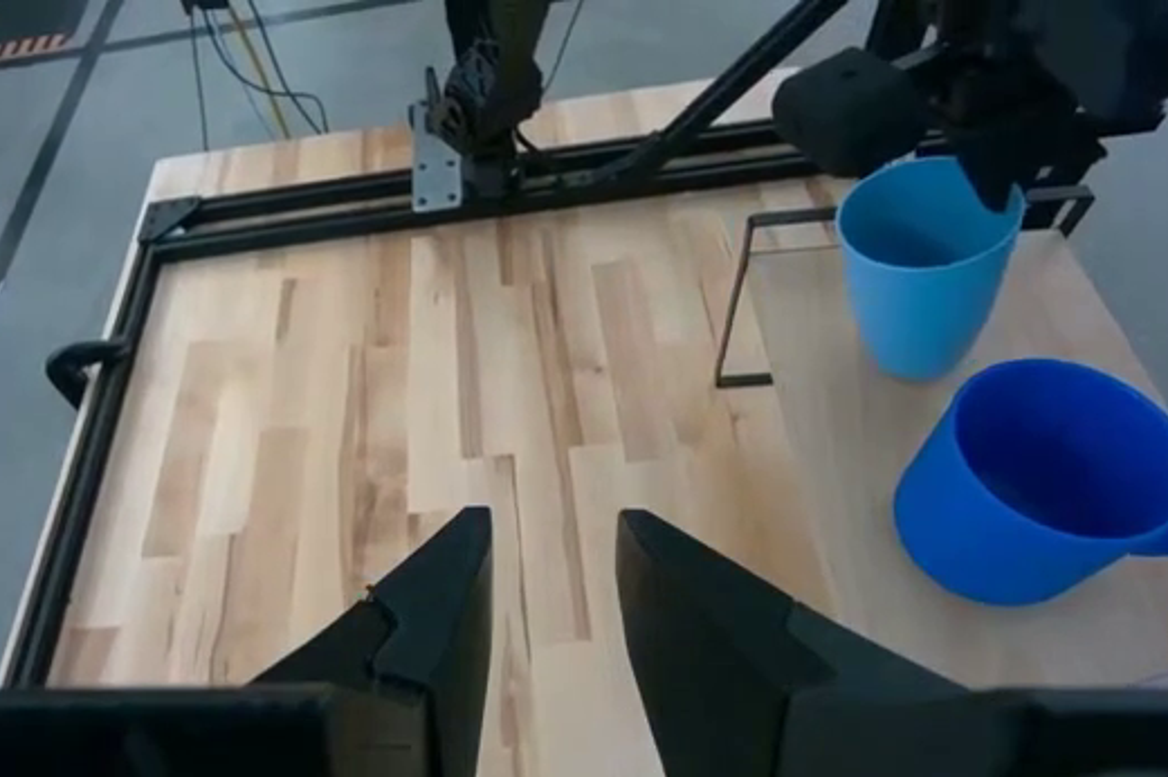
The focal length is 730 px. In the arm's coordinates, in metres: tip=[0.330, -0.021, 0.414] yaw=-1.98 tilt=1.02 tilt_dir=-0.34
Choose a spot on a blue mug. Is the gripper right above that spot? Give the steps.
Blue mug: pixel (1045, 486)
Where the gripper would land: below the image
Offset right in the image ≈ 0.232 m
Offset up in the image ≈ 0.136 m
Image right, in the arm's axes = (cos(yaw), sin(yaw)) = (cos(-1.98), sin(-1.98)) = (-0.398, -0.917)
Image up, in the arm's axes = (-sin(yaw), cos(yaw)) = (0.917, -0.398)
Move = offset right × image right + offset up × image up = 0.232 × (-0.398, -0.917) + 0.136 × (0.917, -0.398) = (0.032, -0.267) m
Goal = tip + move = (0.330, -0.021) + (0.032, -0.267) = (0.362, -0.288) m
Distance to move = √(0.032² + (-0.267)²) = 0.269 m
Lined up (within 0.02 m)? 0.269 ≥ 0.02, so no
